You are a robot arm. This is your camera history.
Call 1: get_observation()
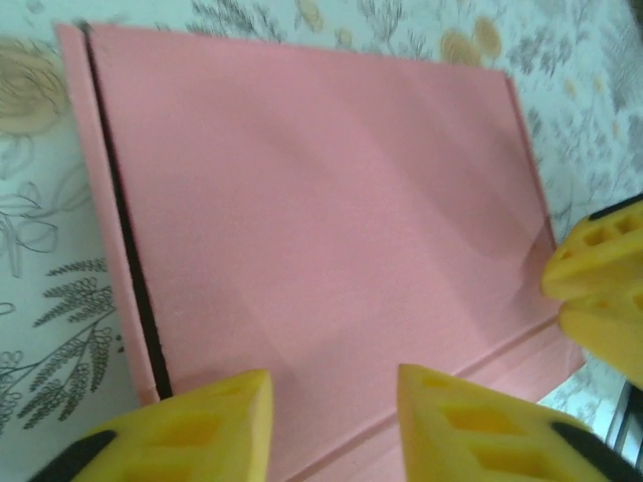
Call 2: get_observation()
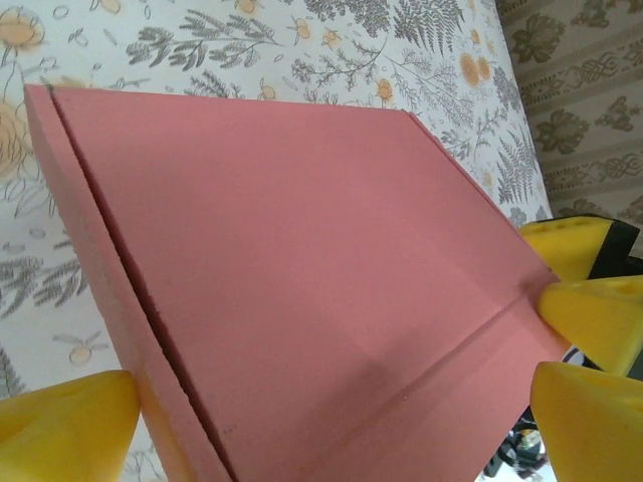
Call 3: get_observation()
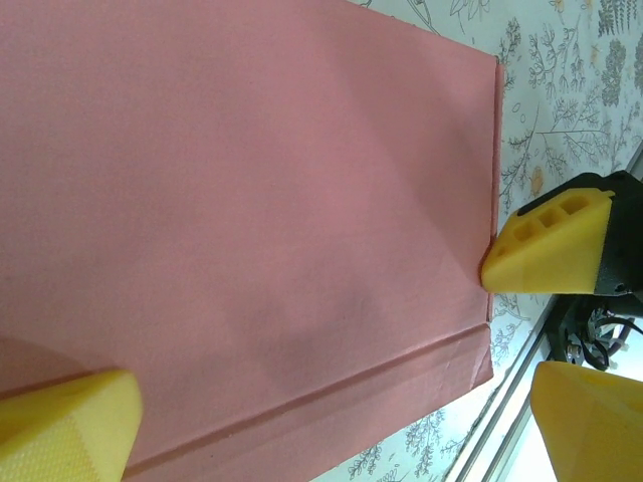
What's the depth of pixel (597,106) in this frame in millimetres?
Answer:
343
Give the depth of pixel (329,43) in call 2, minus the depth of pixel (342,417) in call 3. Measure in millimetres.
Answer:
169
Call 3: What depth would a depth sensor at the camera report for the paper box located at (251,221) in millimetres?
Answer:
110
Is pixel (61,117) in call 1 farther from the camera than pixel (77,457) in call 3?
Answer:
yep
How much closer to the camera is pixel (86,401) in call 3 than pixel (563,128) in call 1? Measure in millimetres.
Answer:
216
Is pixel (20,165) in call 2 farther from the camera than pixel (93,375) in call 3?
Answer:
yep
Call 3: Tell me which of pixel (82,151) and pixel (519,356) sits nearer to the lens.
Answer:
pixel (82,151)
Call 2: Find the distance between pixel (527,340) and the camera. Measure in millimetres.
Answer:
156
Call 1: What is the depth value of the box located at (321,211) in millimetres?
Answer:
136
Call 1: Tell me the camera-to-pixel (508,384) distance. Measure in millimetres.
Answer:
157
